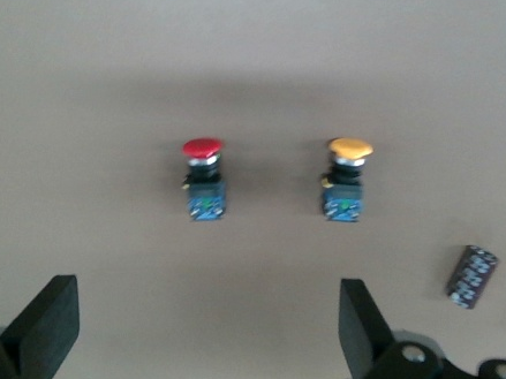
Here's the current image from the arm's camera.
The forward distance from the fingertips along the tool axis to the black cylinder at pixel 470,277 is 28.9 centimetres.
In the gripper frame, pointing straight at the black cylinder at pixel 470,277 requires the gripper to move down.
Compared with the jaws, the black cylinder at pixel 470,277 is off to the right.
